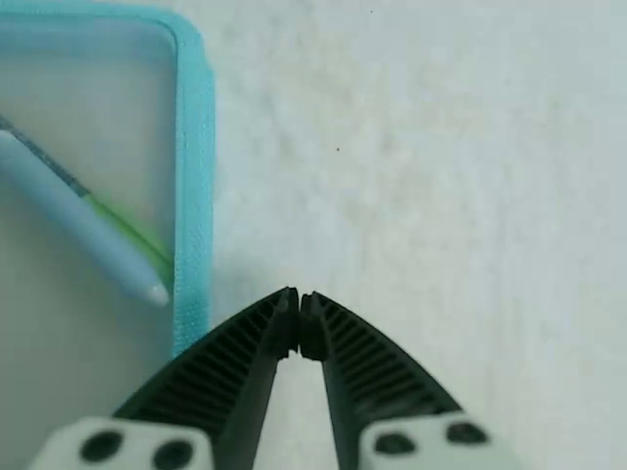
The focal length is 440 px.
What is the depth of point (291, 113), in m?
0.191
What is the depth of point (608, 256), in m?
0.188
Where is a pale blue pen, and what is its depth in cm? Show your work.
Pixel: (124, 263)
Opposite edges: (69, 232), (91, 208)
Size in pixels = sqrt((91 - 69)^2 + (232 - 208)^2) = 33 px
Actual size: about 1.1 cm
Depth = focal length * actual size / size in pixels = 440 * 1.1 / 33 = 14.7 cm
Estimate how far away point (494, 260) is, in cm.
18.3
